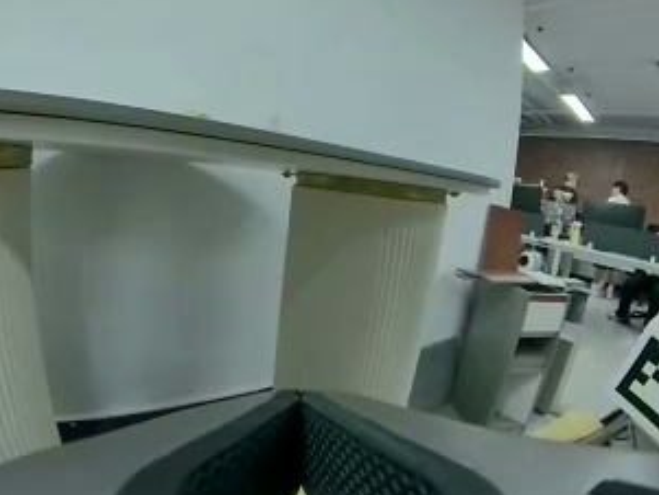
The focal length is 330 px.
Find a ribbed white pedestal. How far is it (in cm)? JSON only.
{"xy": [362, 257], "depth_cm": 47.8}
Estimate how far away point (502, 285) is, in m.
1.239
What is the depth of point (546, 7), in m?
2.150
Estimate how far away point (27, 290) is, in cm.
31.0
